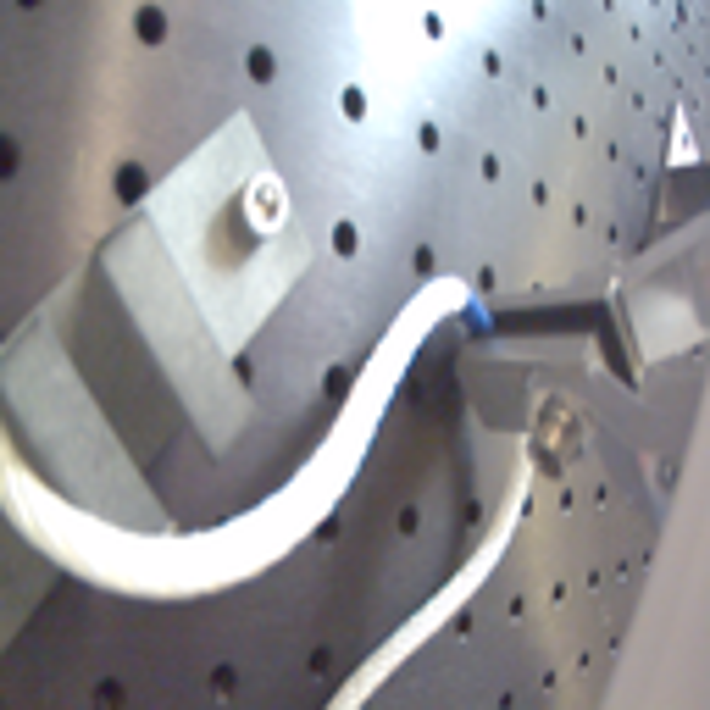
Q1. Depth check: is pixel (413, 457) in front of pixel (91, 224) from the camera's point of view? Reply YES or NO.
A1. NO

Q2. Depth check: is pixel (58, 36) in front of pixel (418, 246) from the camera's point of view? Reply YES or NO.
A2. YES

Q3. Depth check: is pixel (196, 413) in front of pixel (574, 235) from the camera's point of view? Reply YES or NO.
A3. YES

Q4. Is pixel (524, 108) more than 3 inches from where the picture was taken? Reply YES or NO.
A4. YES

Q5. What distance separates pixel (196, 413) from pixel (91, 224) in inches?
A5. About 1.5 inches

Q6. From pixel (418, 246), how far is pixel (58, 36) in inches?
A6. About 3.6 inches

